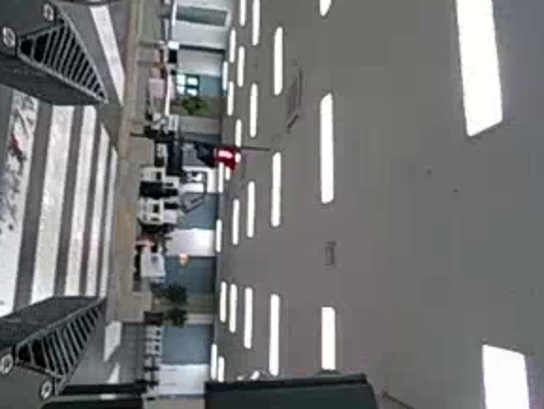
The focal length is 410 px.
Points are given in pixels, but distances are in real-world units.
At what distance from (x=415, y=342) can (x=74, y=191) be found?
3.169m

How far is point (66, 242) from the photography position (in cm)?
352.4

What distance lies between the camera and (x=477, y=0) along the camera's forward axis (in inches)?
97.83

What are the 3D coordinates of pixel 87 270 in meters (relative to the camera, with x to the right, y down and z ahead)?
(-2.050, 0.733, 4.404)

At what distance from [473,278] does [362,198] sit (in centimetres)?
152.3

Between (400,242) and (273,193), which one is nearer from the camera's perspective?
(400,242)

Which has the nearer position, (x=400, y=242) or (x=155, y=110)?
(x=400, y=242)

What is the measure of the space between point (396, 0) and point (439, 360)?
277.7 centimetres

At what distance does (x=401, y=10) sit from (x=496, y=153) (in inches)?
64.63

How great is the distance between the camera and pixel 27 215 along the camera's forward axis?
2577 millimetres

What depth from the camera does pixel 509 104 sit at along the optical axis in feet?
7.289

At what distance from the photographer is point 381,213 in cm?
345.0

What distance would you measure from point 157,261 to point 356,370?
18.938 feet

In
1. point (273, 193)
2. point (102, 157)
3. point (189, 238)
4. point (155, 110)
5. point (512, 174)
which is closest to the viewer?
point (512, 174)

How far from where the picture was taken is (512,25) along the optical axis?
2221 millimetres

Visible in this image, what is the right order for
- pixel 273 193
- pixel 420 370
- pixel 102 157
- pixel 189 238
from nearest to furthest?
pixel 420 370 < pixel 102 157 < pixel 273 193 < pixel 189 238

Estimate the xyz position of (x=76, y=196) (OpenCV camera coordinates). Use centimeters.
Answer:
(-187.9, -7.3, 379.1)

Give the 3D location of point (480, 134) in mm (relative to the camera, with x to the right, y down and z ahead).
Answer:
(1201, -404, 2410)

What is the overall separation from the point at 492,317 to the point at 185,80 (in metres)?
10.297

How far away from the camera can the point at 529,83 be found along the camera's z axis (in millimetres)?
2100

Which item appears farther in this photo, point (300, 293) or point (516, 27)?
point (300, 293)

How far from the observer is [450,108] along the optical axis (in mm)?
2676

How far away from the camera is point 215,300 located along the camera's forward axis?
10669 mm
